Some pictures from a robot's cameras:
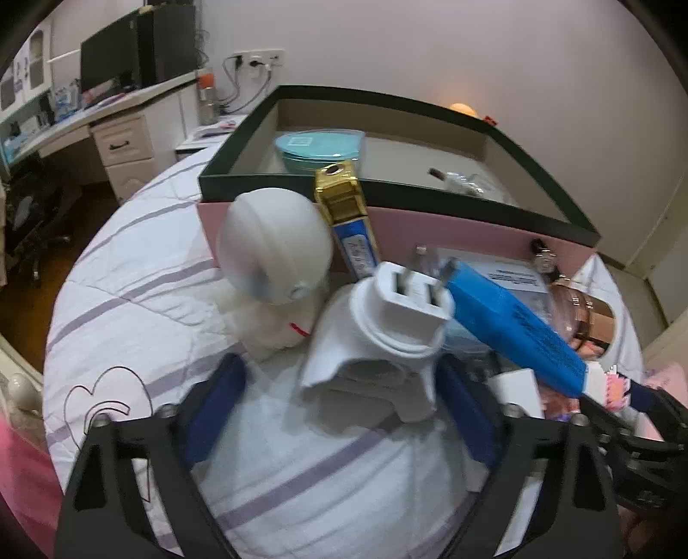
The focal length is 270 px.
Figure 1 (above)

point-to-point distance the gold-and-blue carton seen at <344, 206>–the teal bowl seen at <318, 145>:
4.4 in
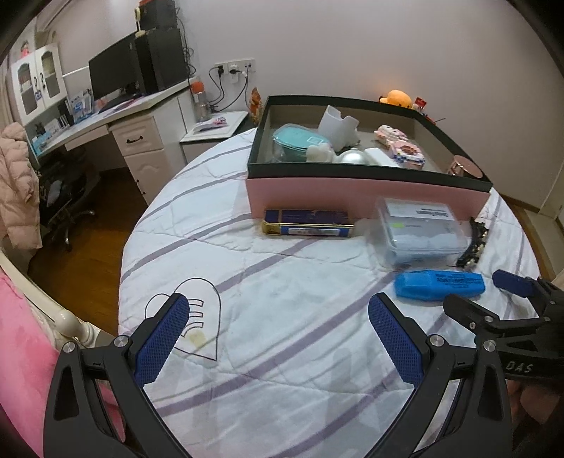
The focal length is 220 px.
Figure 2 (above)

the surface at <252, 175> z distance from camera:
6.9 in
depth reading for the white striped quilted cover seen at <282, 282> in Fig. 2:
6.3 in
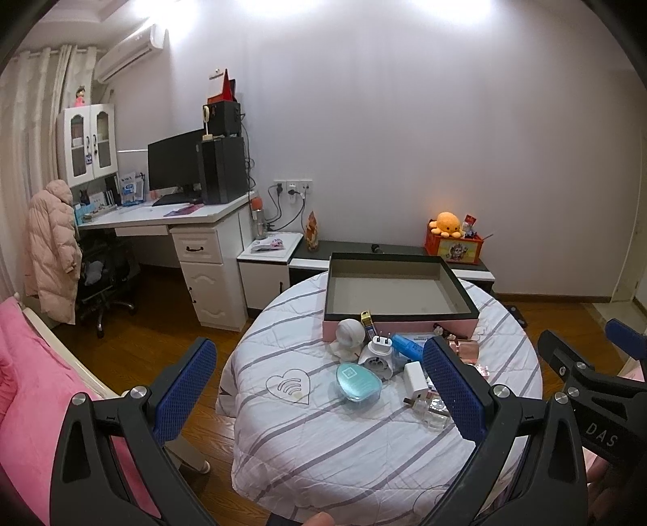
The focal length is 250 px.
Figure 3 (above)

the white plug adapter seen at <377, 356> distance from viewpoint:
13.3 in
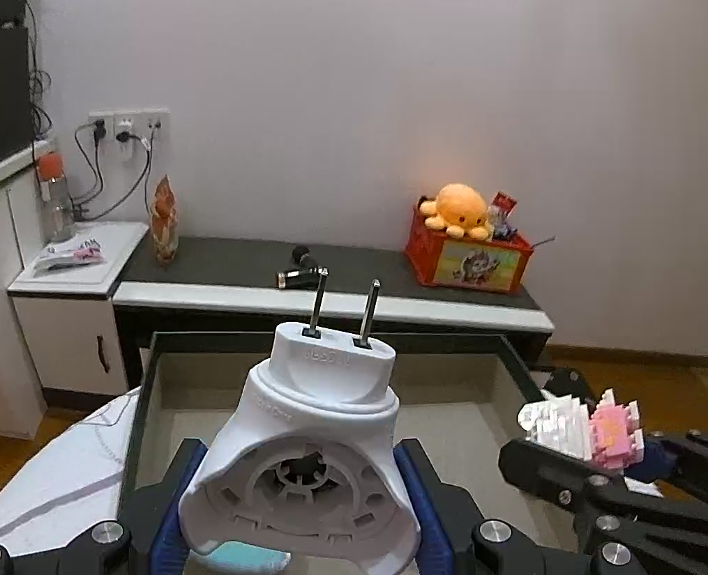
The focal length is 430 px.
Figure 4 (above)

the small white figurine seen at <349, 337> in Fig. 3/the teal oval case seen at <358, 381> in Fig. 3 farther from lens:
the small white figurine
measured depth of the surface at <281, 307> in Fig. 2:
5.8 in
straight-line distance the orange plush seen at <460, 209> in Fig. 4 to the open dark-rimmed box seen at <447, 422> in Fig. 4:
34.4 in
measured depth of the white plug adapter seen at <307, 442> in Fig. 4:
3.5 in
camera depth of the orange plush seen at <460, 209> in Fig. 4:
43.9 in
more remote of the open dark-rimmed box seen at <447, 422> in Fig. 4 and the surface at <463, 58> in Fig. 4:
the surface at <463, 58> in Fig. 4
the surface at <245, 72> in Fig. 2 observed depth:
40.0 in
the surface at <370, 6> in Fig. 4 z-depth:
39.2 in
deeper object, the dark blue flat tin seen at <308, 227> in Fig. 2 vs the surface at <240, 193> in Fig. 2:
the surface at <240, 193> in Fig. 2
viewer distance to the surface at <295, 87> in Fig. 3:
47.6 in
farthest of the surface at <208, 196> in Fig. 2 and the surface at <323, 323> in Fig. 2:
the surface at <208, 196> in Fig. 2
